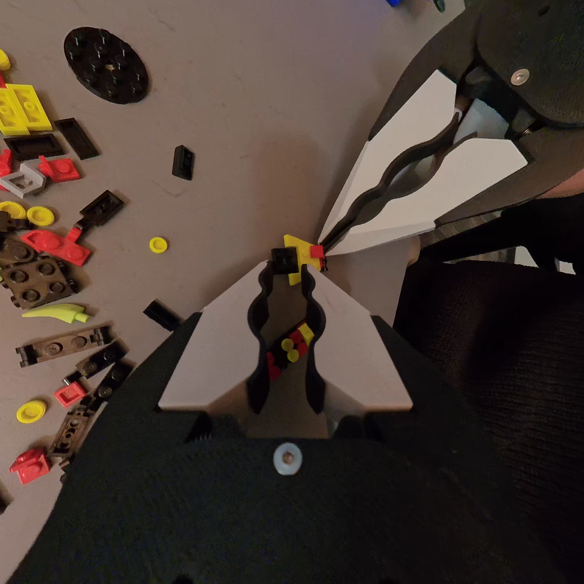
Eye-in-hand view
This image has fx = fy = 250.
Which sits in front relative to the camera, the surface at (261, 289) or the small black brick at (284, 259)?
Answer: the surface at (261, 289)
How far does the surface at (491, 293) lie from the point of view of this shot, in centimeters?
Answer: roughly 23.6 centimeters
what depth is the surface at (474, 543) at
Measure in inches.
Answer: roughly 1.6 inches
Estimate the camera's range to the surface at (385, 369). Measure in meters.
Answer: roughly 0.074 meters
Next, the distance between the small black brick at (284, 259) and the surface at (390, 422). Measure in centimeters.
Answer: roughly 10.7 centimeters
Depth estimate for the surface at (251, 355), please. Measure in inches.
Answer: roughly 3.1 inches
